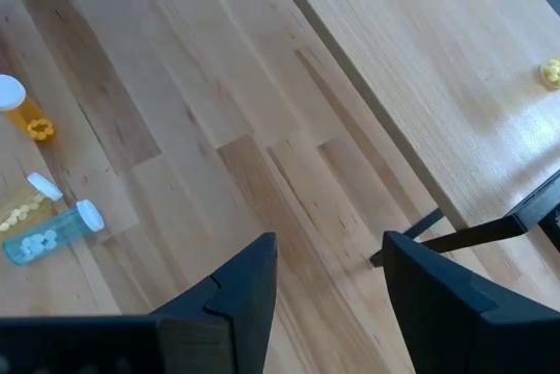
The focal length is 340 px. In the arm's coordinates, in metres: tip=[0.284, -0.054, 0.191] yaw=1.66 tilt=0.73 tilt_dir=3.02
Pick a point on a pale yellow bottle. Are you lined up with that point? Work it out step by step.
Pale yellow bottle: at (25, 208)
Spot straight below the gripper: (272, 285)
Error right in the picture ~ -0.207 m
Error up in the picture ~ 0.056 m
Picture right, in the arm's axes = (cos(yaw), sin(yaw)) = (cos(1.66), sin(1.66)) = (-0.089, 0.996)
Picture up, in the arm's axes = (-sin(yaw), cos(yaw)) = (-0.996, -0.089)
Move = error right * picture right + error up * picture up = -0.207 * (-0.089, 0.996) + 0.056 * (-0.996, -0.089) = (-0.037, -0.211) m
Goal = tip + move = (0.284, -0.054) + (-0.037, -0.211) = (0.247, -0.265) m
Distance to move = sqrt((-0.037)**2 + (-0.211)**2) = 0.214 m
Lined up (within 0.02 m)? 0.214 >= 0.02, so no
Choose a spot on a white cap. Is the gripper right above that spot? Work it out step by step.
White cap: at (0, 89)
Spot straight below the gripper: (272, 285)
Error right in the picture ~ -0.208 m
Error up in the picture ~ 0.125 m
Picture right, in the arm's axes = (cos(yaw), sin(yaw)) = (cos(1.66), sin(1.66)) = (-0.089, 0.996)
Picture up, in the arm's axes = (-sin(yaw), cos(yaw)) = (-0.996, -0.089)
Move = error right * picture right + error up * picture up = -0.208 * (-0.089, 0.996) + 0.125 * (-0.996, -0.089) = (-0.106, -0.218) m
Goal = tip + move = (0.284, -0.054) + (-0.106, -0.218) = (0.178, -0.272) m
Distance to move = sqrt((-0.106)**2 + (-0.218)**2) = 0.242 m
Lined up (within 0.02 m)? 0.242 >= 0.02, so no
